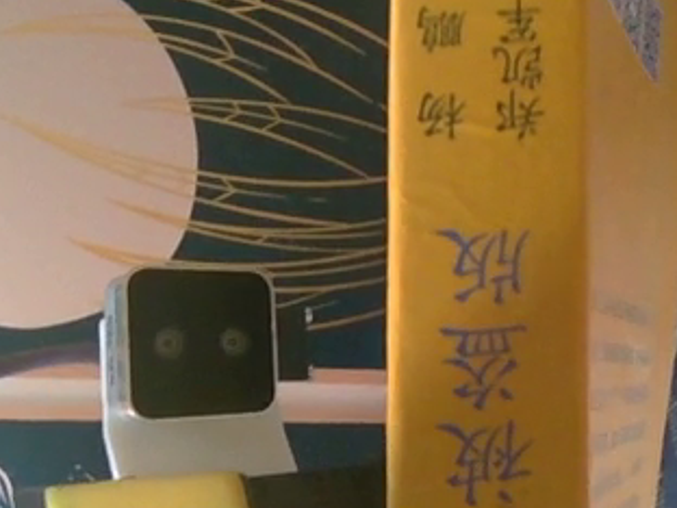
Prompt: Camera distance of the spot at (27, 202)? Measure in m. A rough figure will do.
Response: 0.66 m

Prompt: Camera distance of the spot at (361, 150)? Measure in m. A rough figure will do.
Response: 0.67 m

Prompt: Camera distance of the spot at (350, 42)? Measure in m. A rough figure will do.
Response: 0.67 m

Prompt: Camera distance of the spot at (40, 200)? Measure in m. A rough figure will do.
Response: 0.66 m

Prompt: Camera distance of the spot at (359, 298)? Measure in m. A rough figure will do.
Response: 0.67 m

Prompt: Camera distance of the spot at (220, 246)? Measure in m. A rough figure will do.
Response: 0.67 m

